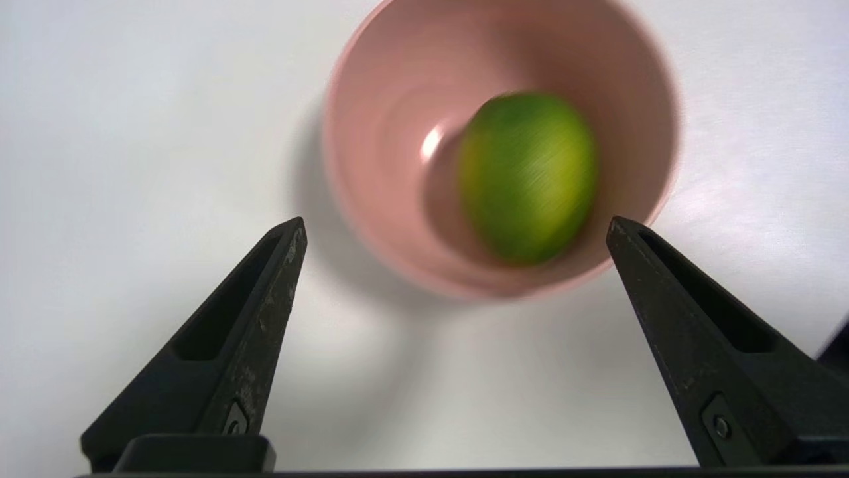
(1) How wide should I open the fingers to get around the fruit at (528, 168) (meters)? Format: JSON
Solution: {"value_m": 0.064}
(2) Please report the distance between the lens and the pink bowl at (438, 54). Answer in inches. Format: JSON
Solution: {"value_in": 9.1}
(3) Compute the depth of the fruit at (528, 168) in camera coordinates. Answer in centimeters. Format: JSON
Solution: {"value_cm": 18.7}
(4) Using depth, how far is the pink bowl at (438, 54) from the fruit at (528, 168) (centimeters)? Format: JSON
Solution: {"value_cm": 9.0}
